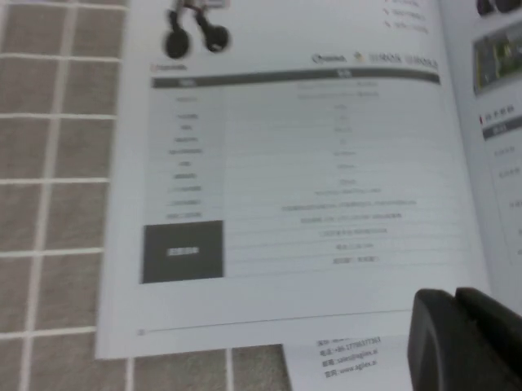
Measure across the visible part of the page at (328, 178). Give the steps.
True size ≈ 21.9 cm
Edges: (112, 178), (467, 178)
Size in pixels = 467 − 112 = 355 px
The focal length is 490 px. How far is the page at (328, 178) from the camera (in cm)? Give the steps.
Depth = focal length × true size ÷ size in pixels = 490 × 21.9 ÷ 355 = 30.2 cm
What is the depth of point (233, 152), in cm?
30.3
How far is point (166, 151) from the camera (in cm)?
30.2
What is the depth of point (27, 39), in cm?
32.1
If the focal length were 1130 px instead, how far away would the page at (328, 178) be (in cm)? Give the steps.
Depth = focal length × true size ÷ size in pixels = 1130 × 21.9 ÷ 355 = 69.7 cm
